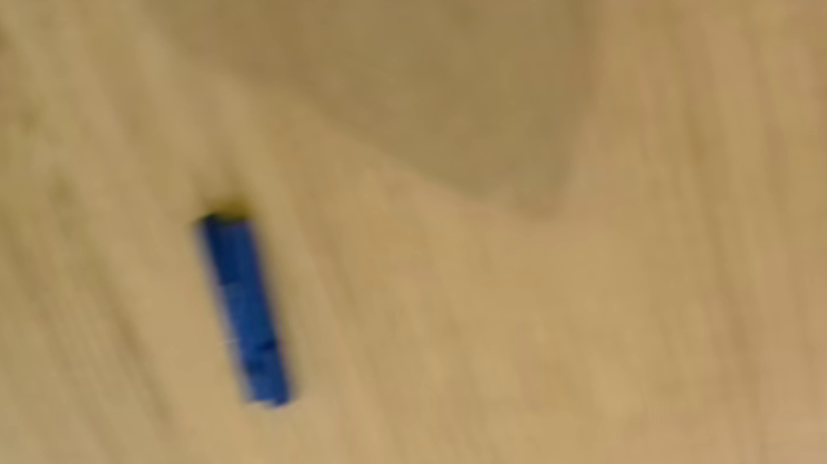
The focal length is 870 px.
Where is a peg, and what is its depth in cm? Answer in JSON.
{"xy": [246, 307], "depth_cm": 19.8}
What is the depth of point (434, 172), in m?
0.177
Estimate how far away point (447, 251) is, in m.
0.184
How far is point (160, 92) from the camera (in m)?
0.186
